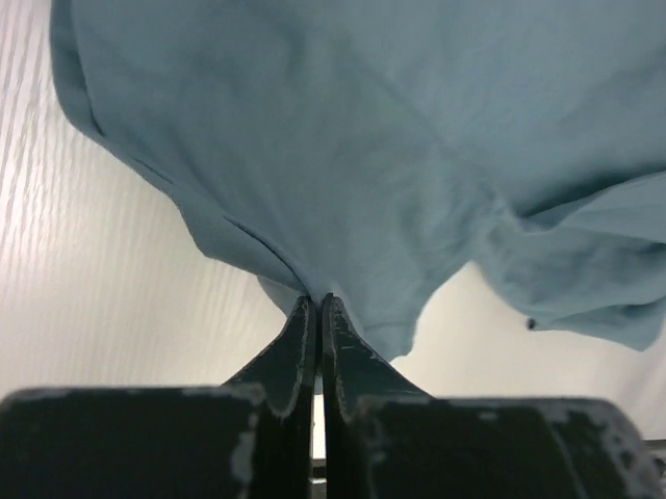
The depth at the spot at <272, 63> is 20.4 centimetres.
In the depth comparison of the spot at <611, 314> and the spot at <28, 194>, the closer one is the spot at <28, 194>.
Between the spot at <6, 364> and the spot at <70, 30>, the nearer to the camera turns out to be the spot at <70, 30>.
